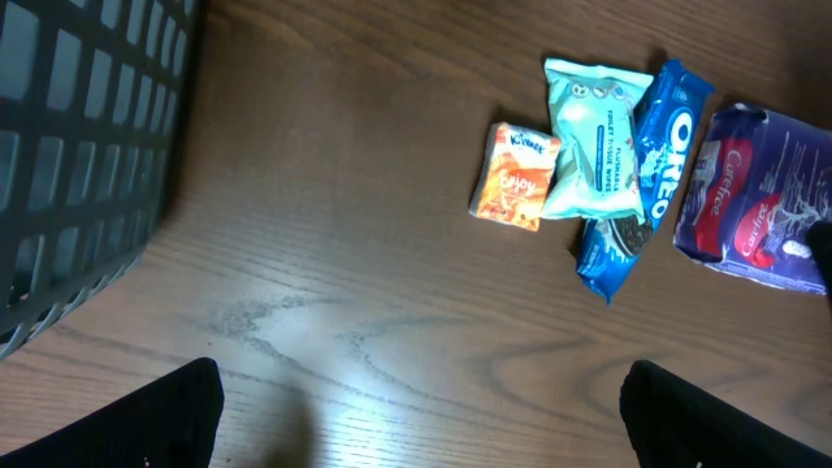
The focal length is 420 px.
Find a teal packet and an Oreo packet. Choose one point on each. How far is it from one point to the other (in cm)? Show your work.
Teal packet: pixel (596, 92), depth ≈ 31.0 cm
Oreo packet: pixel (616, 238), depth ≈ 33.3 cm
Difference in the image plane ≈ 11.1 cm
Depth difference = 33.3 - 31.0 = 2.3 cm
Straight-line distance = √(difference in the image plane² + depth difference²) = √(11.1² + 2.3²) = 11.3 cm
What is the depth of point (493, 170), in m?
0.309
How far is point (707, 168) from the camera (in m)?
0.348
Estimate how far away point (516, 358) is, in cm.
36.5
